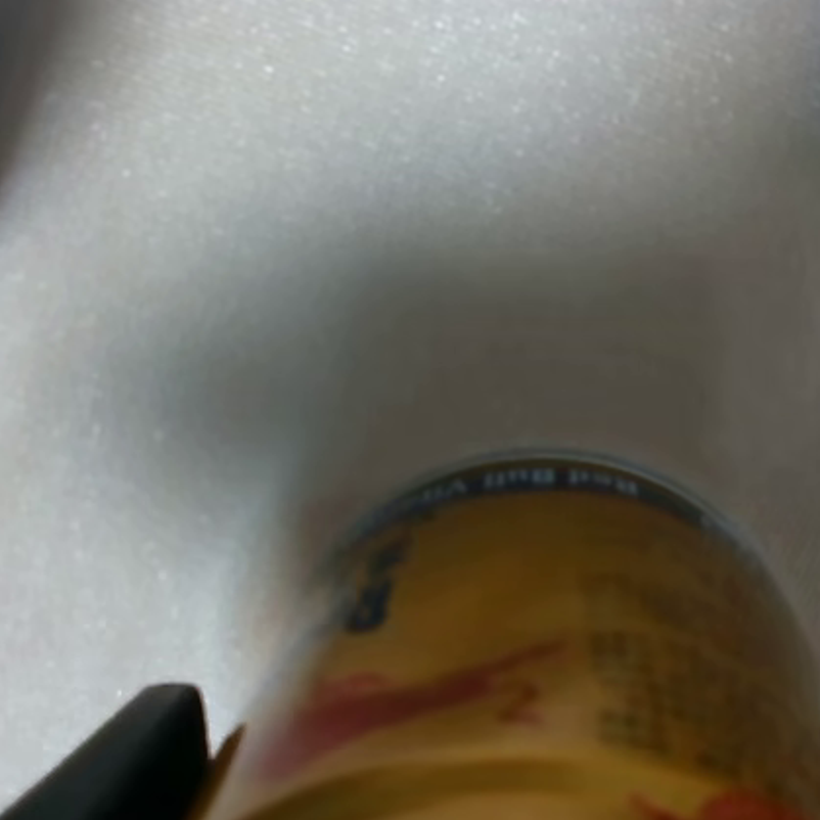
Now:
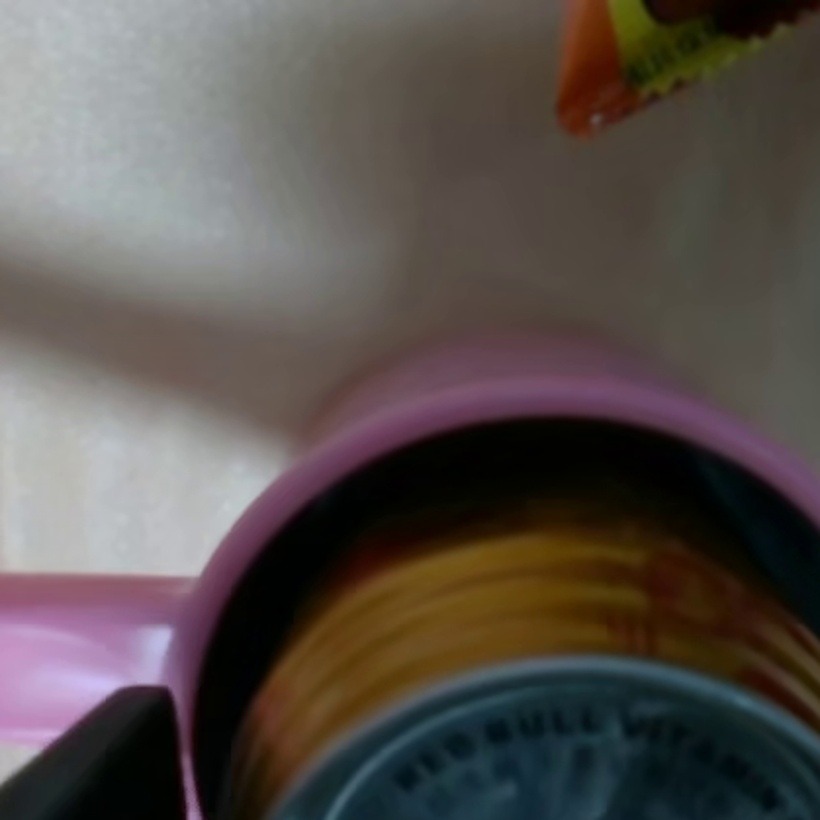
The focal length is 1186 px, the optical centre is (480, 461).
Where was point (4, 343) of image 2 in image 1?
out of view
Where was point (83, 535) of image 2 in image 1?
out of view
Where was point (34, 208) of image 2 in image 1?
out of view
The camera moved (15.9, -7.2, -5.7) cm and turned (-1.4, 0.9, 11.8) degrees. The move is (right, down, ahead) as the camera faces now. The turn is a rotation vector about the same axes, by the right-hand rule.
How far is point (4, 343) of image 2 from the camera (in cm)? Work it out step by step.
In image 1: out of view, so can't triangulate
Depth by eye ≈ 17.8 cm
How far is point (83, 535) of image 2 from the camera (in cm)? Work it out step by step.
In image 1: out of view, so can't triangulate
Depth by eye ≈ 18.8 cm
